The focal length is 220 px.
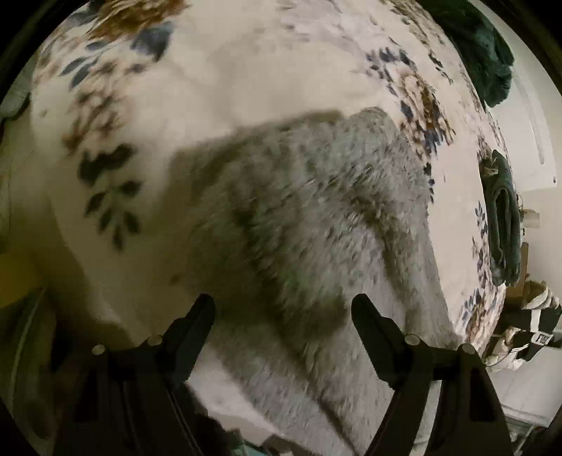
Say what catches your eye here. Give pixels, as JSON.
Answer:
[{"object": "folded dark green towel", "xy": [504, 224]}, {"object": "fluffy grey towel", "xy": [316, 224]}]

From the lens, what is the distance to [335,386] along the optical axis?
128mm
